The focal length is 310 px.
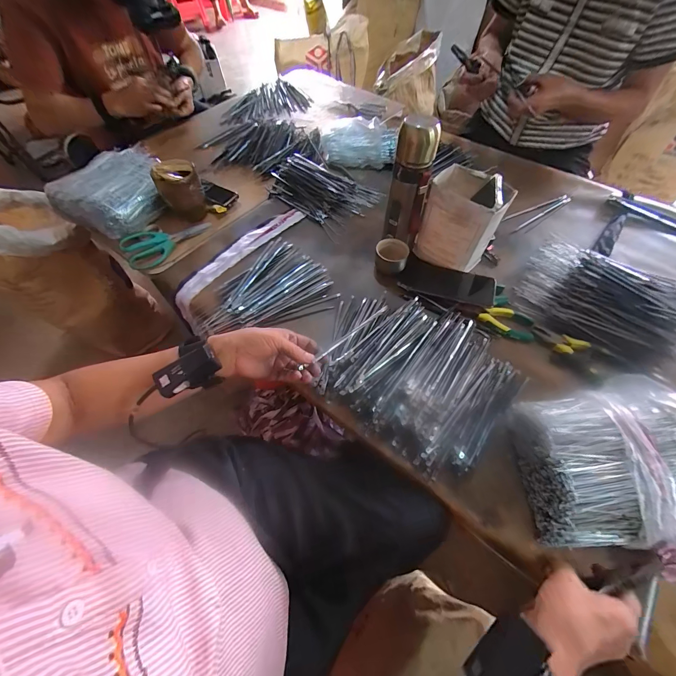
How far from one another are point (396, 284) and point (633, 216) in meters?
0.605

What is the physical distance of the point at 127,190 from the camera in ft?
2.072

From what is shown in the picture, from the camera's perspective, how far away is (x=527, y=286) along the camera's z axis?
0.582 m

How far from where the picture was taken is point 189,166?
0.635 m

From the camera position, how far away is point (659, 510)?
13.50 inches

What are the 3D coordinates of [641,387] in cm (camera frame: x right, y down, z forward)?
(41.2, 6.7, 41.5)

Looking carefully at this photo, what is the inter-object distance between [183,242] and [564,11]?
1.078 meters

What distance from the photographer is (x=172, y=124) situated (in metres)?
0.896

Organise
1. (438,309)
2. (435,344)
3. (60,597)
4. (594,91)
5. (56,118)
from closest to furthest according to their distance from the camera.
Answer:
(60,597), (435,344), (438,309), (594,91), (56,118)

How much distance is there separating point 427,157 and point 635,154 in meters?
1.851

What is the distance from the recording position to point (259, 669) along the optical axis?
12.23 inches

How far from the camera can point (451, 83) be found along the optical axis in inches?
48.45

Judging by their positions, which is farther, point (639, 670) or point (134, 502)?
point (639, 670)

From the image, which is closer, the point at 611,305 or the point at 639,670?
the point at 611,305

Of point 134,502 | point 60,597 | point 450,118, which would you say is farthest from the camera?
point 450,118

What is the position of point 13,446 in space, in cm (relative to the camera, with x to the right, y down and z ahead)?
(-22.6, 7.5, 21.3)

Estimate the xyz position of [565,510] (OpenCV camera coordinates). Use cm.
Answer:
(25.9, 19.7, 34.8)

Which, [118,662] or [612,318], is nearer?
[118,662]

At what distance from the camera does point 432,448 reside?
406 mm

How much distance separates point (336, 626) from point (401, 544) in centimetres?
12.9

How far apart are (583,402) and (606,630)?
240 millimetres

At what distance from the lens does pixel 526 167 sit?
0.824 m

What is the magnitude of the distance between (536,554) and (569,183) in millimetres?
854
